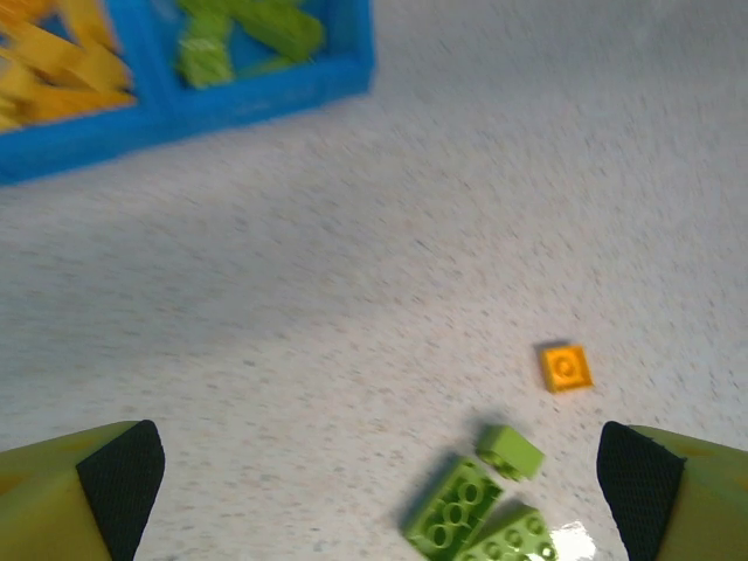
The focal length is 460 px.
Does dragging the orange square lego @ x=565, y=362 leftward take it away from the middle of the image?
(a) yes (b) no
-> (b)
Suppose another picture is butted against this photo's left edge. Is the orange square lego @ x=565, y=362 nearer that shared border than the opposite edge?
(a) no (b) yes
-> (a)
